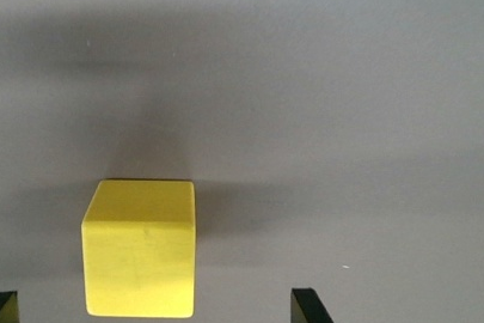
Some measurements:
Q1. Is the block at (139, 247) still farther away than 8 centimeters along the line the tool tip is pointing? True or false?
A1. false

